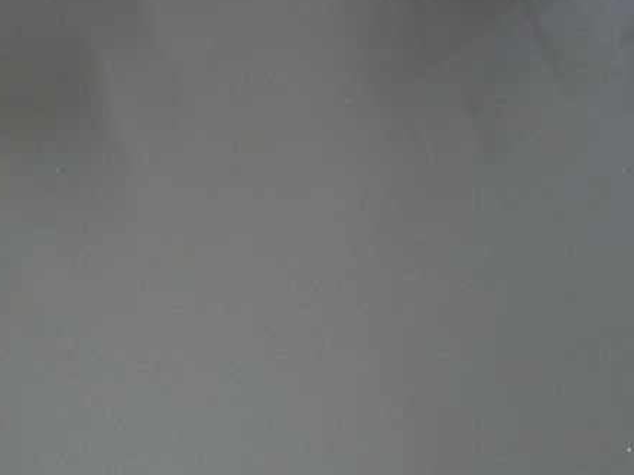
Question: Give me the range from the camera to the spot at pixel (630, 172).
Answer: Approximately 34.7 centimeters.

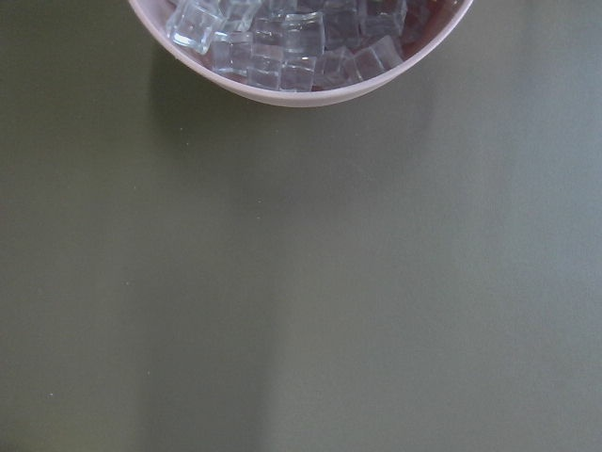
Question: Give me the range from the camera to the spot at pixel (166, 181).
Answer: Approximately 31.5 centimeters.

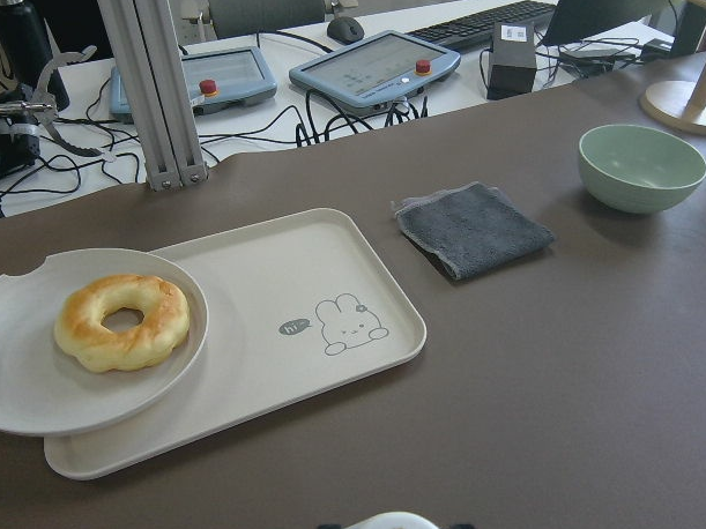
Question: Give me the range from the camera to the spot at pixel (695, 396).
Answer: Approximately 42.6 centimeters.

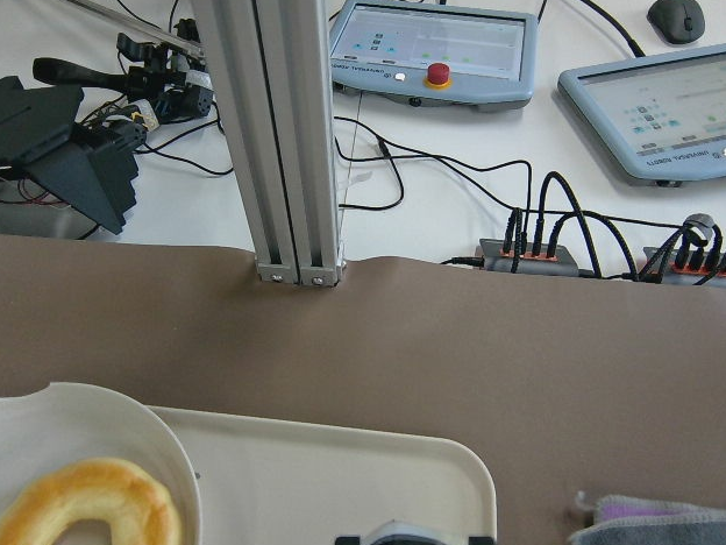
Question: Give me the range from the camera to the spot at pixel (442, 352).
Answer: Approximately 40.3 centimeters.

